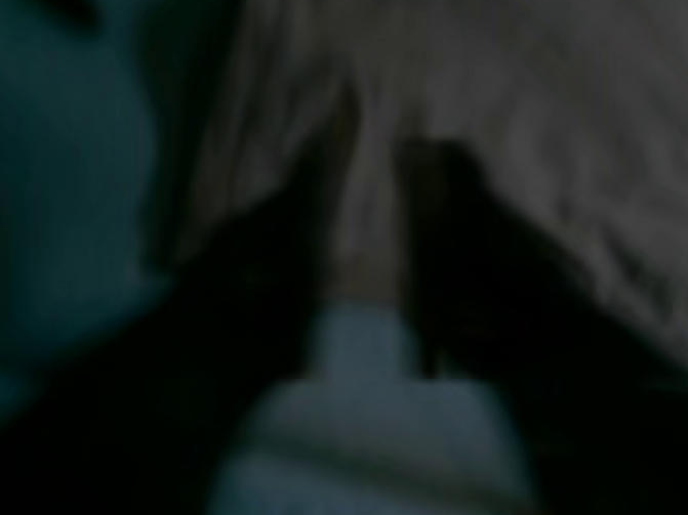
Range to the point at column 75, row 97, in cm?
Approximately 13.8 centimeters.
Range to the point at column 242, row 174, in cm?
Approximately 14.3 centimeters.
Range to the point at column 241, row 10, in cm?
Approximately 15.4 centimeters.
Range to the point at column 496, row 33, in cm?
Approximately 17.8 centimeters.
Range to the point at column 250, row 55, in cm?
Approximately 14.9 centimeters.
